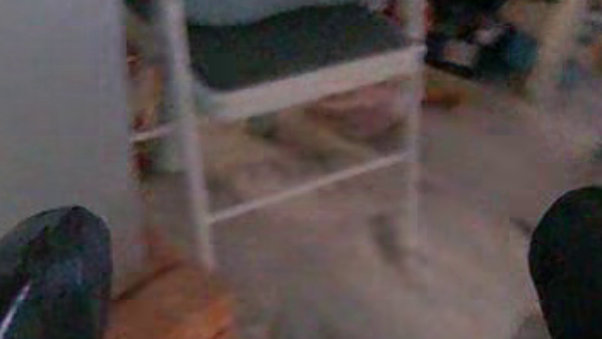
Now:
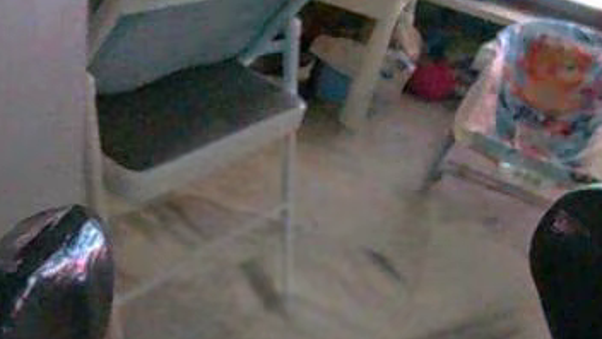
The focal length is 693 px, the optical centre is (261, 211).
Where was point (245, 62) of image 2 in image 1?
[369, 5]
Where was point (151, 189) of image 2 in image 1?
[235, 110]
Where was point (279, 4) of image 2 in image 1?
out of view
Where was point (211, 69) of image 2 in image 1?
[327, 9]
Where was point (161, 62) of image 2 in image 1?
out of view
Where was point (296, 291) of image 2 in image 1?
[419, 246]
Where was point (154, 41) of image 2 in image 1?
out of view
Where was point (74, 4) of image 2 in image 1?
out of view
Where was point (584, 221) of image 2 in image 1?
on the gripper
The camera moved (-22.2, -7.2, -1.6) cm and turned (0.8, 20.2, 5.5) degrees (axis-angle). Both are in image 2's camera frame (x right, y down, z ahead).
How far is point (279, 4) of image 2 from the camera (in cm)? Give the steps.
In image 1: out of view, so can't triangulate
Estimated depth ≈ 103.4 cm
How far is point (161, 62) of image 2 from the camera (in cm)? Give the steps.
In image 1: out of view, so can't triangulate
Estimated depth ≈ 94.3 cm
